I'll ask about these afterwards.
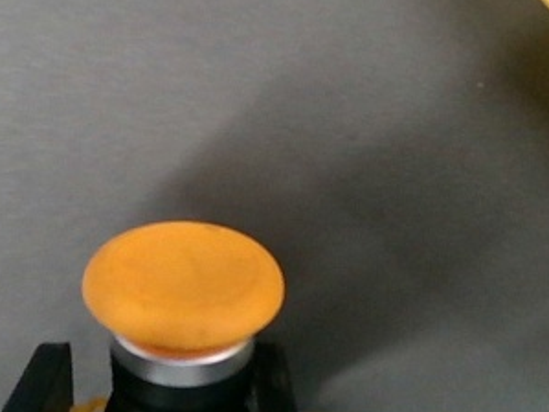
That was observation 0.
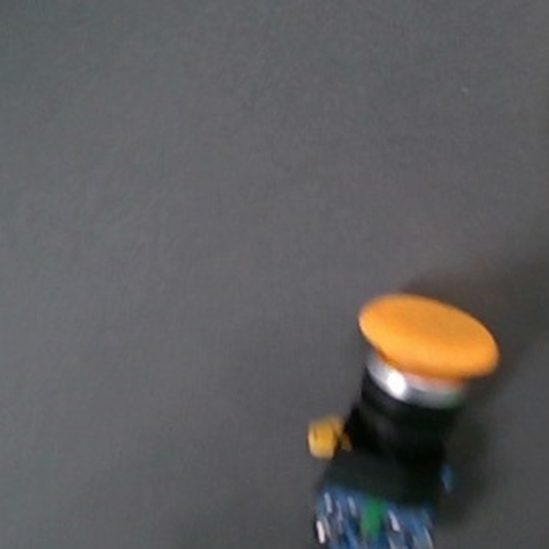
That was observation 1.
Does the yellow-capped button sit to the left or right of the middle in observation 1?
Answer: right
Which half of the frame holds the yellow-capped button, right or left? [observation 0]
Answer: left
